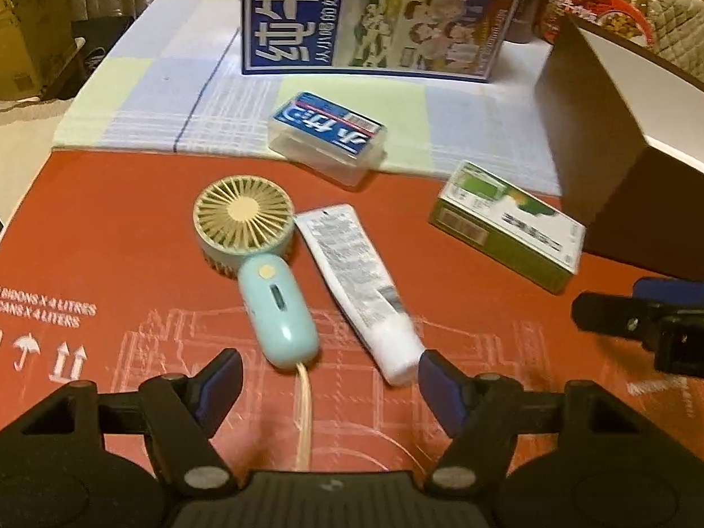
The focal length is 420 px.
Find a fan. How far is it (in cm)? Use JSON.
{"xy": [244, 215], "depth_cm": 25.6}
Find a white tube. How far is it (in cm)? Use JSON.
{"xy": [350, 266], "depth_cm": 27.0}
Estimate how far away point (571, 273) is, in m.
0.27
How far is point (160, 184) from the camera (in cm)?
30.8
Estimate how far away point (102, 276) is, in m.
0.26
